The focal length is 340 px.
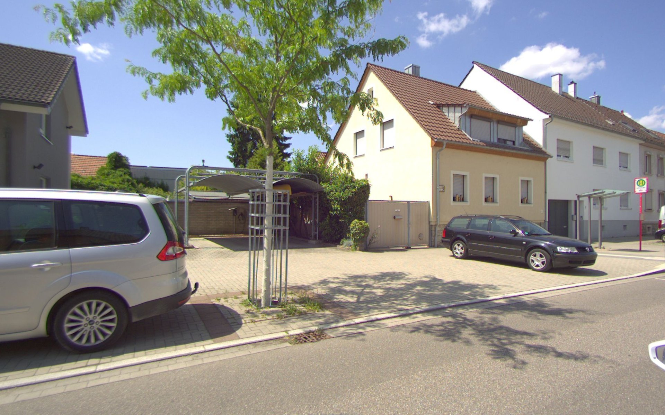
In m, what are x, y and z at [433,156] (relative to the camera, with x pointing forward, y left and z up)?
(15.96, -4.60, 2.42)

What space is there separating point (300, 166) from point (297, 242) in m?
3.32

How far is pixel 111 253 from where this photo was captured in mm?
3738

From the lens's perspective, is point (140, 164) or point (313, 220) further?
point (140, 164)

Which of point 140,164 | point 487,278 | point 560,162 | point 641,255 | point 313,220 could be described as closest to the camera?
point 487,278

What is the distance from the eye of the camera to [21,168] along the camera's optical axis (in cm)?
1098

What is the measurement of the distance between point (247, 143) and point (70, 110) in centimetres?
2623

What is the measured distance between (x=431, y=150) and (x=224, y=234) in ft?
37.6

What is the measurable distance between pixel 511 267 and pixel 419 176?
748 centimetres

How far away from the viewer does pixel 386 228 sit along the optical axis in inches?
581

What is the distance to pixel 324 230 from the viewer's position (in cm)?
1523

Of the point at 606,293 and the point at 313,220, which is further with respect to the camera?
the point at 313,220

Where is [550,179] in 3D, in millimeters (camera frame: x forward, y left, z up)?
(21143, -13334, 1836)

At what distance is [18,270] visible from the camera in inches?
133

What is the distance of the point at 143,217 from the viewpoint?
13.2 ft

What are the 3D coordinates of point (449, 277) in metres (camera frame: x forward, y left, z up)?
(8.01, -2.69, -1.53)

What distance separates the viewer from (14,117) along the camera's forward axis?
35.9 ft

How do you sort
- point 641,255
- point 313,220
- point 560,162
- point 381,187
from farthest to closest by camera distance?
point 560,162 > point 381,187 > point 313,220 > point 641,255

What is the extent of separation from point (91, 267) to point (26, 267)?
54cm

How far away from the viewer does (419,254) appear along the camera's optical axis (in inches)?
484

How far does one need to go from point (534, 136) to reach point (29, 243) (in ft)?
77.2

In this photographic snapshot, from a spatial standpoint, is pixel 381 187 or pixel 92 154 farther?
pixel 92 154

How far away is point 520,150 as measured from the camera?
61.1 feet
